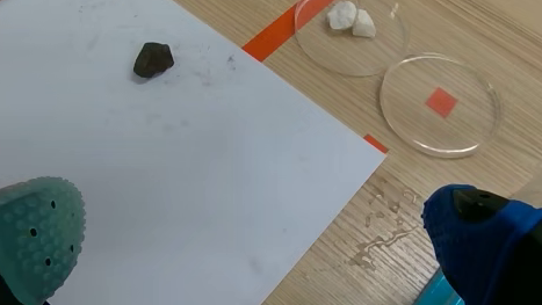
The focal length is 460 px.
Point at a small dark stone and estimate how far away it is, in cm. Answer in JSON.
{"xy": [156, 57], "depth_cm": 31.3}
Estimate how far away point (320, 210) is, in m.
0.297
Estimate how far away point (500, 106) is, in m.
0.348
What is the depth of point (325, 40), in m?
0.355
